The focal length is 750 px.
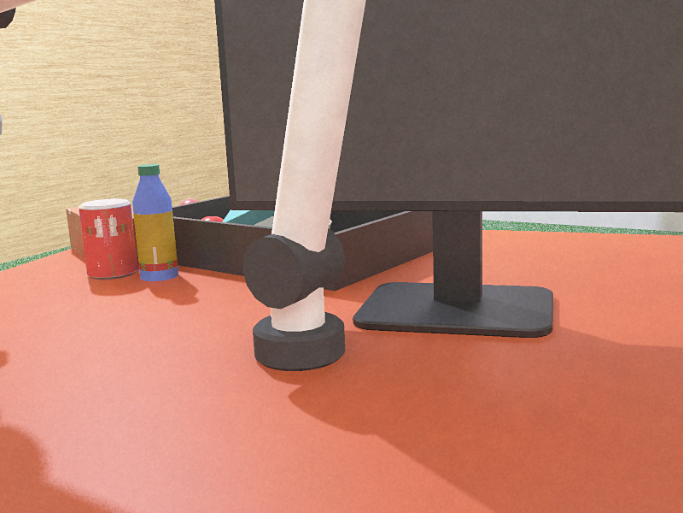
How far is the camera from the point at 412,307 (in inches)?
34.29

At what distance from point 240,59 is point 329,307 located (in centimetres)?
31.4

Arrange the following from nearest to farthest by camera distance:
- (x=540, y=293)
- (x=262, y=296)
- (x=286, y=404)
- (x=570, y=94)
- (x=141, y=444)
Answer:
(x=141, y=444) → (x=286, y=404) → (x=262, y=296) → (x=570, y=94) → (x=540, y=293)

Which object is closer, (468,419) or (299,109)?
(468,419)

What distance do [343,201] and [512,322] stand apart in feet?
0.793

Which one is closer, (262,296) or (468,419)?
(468,419)

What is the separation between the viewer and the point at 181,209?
4.172ft

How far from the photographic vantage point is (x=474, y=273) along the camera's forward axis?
2.863ft

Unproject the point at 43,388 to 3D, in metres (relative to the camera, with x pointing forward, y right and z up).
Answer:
(0.705, -0.282, -0.125)

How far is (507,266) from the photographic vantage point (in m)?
1.077

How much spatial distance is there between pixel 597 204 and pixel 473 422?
331mm

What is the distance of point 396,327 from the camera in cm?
81.7

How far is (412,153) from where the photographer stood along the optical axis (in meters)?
0.849

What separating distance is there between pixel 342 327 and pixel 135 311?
12.77 inches

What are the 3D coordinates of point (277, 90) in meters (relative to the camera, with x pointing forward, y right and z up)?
(0.875, -0.074, 0.194)

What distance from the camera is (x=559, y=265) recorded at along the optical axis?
3.508 ft

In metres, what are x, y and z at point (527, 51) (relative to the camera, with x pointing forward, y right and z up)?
(0.792, 0.197, 0.217)

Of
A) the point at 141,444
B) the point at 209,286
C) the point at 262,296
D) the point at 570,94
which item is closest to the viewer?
the point at 141,444

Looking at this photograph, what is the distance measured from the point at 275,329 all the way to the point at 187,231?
0.455 meters

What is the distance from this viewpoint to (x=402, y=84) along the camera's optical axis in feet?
2.738

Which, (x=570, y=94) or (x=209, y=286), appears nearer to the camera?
(x=570, y=94)

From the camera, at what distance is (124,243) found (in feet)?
3.609

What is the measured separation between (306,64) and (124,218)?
1.773 ft
